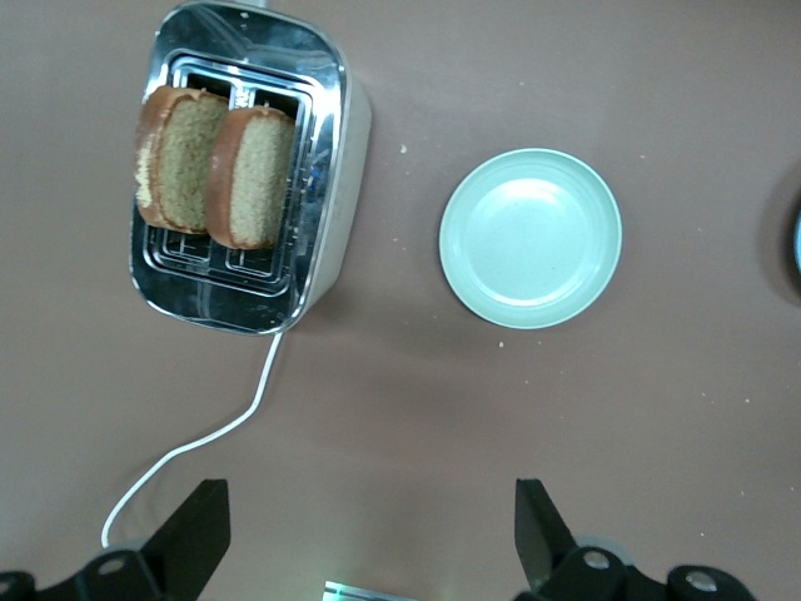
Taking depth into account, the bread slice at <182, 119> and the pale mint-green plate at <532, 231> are 37.0 cm apart.
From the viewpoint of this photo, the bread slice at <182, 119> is 33.7 cm away.
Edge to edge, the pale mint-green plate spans 19.9 cm.
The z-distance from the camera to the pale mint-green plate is 54.8 cm.
